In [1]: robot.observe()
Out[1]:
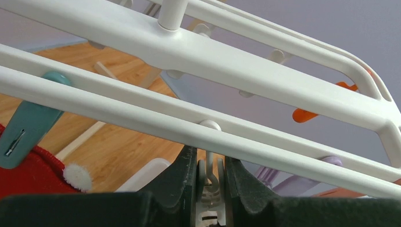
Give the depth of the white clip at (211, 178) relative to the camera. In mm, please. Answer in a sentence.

The distance from the camera to the white clip at (211, 178) is 121 millimeters.

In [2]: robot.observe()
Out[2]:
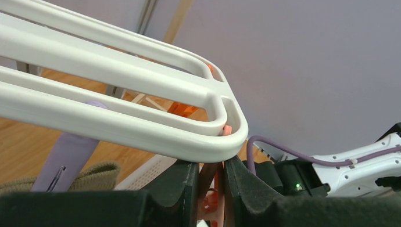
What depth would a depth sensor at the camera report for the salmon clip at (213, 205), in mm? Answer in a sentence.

The range from the camera to the salmon clip at (213, 205) is 127 millimeters.

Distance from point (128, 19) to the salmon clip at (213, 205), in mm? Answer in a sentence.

The vector from the salmon clip at (213, 205) to point (128, 19) has a length of 897 millimeters.

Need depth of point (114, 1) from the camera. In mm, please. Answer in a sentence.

The estimated depth of point (114, 1) from the camera is 765 millimeters.

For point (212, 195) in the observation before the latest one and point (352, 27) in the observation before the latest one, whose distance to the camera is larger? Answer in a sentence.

Comparing how far point (212, 195) in the observation before the latest one and point (352, 27) in the observation before the latest one are from the camera, the farther is point (352, 27) in the observation before the latest one.

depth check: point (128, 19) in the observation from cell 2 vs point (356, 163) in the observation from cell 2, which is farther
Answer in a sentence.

Between point (356, 163) in the observation from cell 2 and point (128, 19) in the observation from cell 2, the one that lies farther from the camera is point (128, 19) in the observation from cell 2.

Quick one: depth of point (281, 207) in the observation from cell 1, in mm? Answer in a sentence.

Point (281, 207) in the observation from cell 1 is at a depth of 33 millimeters.

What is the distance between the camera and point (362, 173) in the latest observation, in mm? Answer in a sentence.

From the lens, point (362, 173) in the latest observation is about 370 millimeters away.

